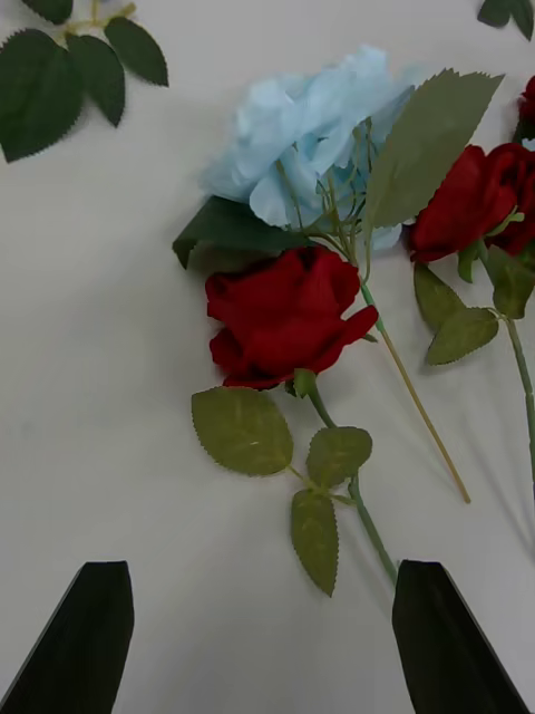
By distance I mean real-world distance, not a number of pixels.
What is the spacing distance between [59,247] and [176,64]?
16.0cm

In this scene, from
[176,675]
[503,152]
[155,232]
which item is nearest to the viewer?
[176,675]

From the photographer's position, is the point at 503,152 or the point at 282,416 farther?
the point at 503,152

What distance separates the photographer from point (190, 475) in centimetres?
23.0

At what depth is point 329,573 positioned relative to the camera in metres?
0.247

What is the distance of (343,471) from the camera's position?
23.7 centimetres

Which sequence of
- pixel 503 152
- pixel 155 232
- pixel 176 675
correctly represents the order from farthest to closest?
pixel 503 152 > pixel 155 232 > pixel 176 675

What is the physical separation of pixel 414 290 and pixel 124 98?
0.785 feet

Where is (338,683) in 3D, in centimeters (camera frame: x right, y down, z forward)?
(4.0, 17.9, 23.7)

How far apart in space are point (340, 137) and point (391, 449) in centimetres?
19.3

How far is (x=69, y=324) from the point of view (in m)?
0.222

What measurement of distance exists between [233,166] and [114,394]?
0.130 m

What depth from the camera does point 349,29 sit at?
0.384 metres

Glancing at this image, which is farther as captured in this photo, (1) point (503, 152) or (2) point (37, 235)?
(1) point (503, 152)

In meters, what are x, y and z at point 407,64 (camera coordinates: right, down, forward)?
(0.135, -0.279, 0.411)

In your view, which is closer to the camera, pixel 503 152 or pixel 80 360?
pixel 80 360

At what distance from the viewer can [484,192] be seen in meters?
0.290

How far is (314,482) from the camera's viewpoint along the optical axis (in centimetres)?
25.8

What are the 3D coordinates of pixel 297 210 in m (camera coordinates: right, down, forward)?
(0.018, -0.081, 0.241)

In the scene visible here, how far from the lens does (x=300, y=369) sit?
0.208 metres

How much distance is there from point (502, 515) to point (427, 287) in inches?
7.09

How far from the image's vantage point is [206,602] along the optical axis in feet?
0.715

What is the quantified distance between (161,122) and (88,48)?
55mm
